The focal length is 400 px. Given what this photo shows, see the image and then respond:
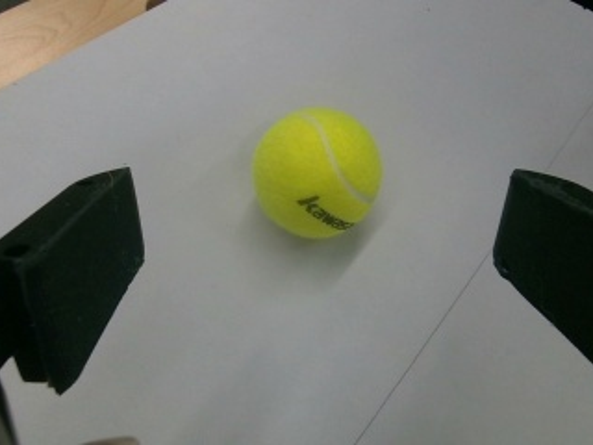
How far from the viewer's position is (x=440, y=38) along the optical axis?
0.33 meters

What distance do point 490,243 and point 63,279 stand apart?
0.23m

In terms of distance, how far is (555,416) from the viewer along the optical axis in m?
0.20

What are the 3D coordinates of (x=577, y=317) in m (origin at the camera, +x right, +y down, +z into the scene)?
(0.052, 0.018, 0.074)

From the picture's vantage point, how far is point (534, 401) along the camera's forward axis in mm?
198

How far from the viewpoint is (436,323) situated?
0.694ft

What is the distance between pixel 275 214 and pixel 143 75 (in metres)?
0.16

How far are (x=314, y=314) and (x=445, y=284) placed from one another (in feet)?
0.25

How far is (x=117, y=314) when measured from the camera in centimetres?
19.6

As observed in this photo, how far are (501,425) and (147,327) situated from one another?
0.18 meters

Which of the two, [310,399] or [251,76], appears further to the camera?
[251,76]

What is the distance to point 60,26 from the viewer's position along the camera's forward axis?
0.33 metres

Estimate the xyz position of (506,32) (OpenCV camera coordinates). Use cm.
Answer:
(17.7, -16.0, 33.8)

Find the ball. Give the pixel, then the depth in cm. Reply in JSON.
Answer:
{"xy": [317, 173], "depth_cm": 17.9}

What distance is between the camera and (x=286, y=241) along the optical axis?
0.23 meters

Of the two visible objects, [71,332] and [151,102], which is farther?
[151,102]

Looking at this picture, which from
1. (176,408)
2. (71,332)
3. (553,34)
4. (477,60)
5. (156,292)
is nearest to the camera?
(71,332)

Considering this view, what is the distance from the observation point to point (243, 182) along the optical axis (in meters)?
0.24
